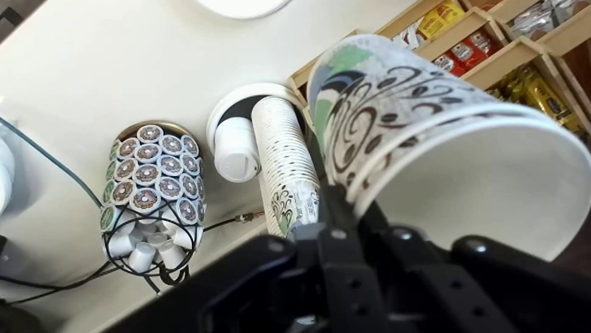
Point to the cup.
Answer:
(398,100)

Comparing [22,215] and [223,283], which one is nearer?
[223,283]

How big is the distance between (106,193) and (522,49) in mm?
695

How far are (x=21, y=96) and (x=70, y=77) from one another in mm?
101

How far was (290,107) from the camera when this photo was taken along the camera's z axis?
0.877 metres

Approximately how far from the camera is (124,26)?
77.6cm

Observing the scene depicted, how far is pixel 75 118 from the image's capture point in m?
0.859

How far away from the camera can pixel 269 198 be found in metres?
0.724

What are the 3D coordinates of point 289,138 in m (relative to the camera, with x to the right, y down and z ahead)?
(-0.011, -0.048, 0.777)

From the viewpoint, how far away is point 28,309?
1157 mm

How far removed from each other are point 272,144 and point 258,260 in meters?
0.667

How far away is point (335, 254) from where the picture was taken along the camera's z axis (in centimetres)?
11.9

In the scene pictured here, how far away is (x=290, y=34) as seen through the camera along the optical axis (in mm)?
848

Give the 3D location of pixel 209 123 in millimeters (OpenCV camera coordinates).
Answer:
(-178, -88, 908)

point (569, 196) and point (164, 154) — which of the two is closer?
point (569, 196)

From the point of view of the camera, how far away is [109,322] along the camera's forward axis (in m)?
1.134

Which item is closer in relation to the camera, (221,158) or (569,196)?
(569,196)

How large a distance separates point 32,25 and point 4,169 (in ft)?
0.947
